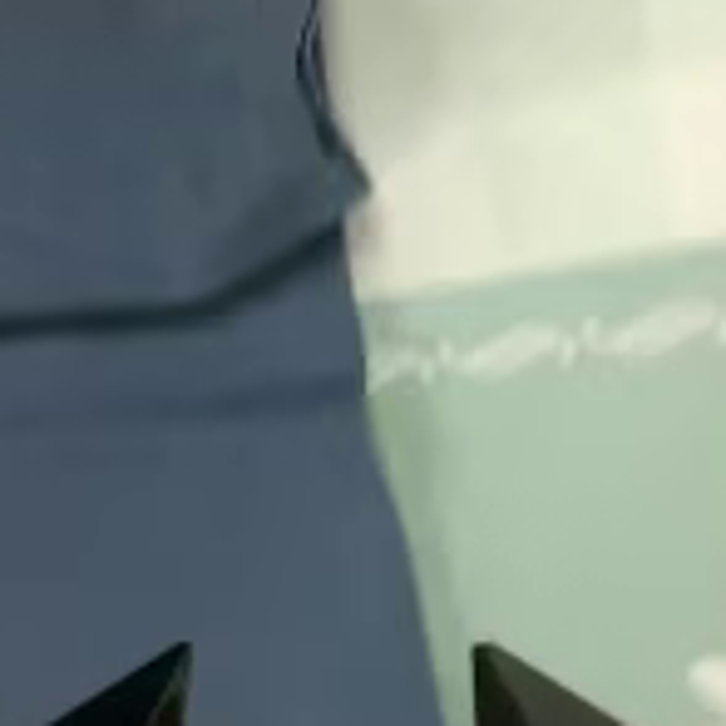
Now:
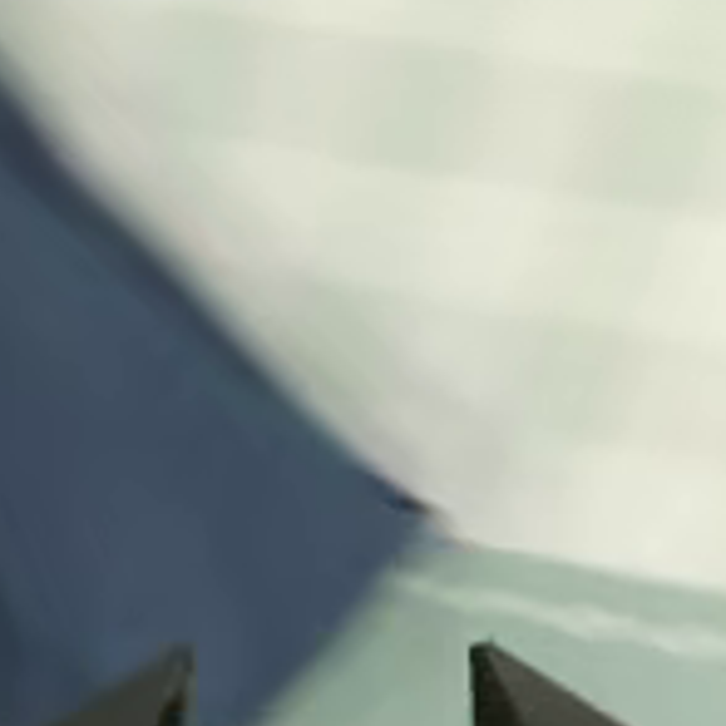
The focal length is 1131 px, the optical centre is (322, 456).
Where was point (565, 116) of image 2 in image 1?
out of view
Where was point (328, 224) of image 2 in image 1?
out of view
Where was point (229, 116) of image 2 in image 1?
out of view
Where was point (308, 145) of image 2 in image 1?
out of view
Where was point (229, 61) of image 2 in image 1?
out of view
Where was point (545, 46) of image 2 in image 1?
out of view
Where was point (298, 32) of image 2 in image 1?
out of view
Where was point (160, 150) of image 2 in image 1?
out of view
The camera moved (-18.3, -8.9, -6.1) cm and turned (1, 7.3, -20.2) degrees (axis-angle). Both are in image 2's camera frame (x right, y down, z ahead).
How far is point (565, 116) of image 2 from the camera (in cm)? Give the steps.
Same point in image 1: out of view, so can't triangulate
Estimated depth ≈ 36.9 cm
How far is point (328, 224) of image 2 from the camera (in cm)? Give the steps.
Same point in image 1: out of view, so can't triangulate
Estimated depth ≈ 39.7 cm
